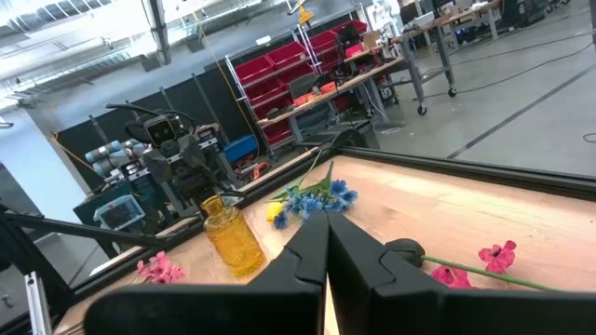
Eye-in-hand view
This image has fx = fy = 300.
(1) On which side of the dark bud at pixel (404, 247) do the gripper's jaws appear in the photo, left or right?
Solution: Left
(2) Seen in this image, does the green stem at pixel (506, 278) lie right or left of the gripper?
Solution: Right
